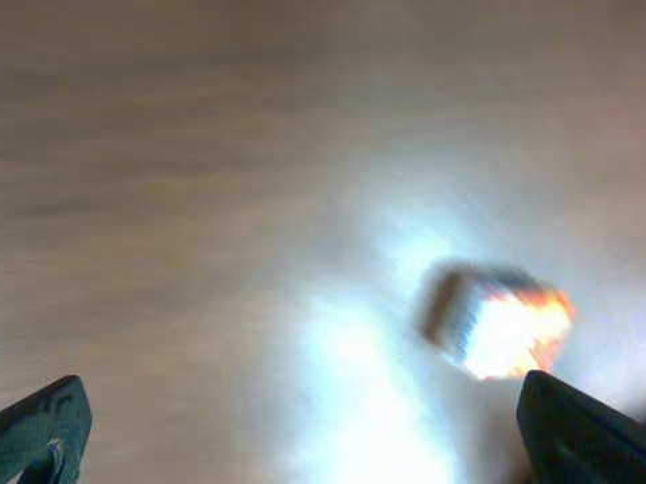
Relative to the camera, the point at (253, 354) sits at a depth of 0.212 m.
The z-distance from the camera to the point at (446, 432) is 0.298 m.
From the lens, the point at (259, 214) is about 0.191 m away.
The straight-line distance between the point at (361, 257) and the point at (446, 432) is 0.156 m.
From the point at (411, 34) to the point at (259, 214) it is 0.106 m.
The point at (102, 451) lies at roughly 0.192 m from the camera.
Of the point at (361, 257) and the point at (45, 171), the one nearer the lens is the point at (45, 171).
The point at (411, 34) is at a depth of 0.197 m.
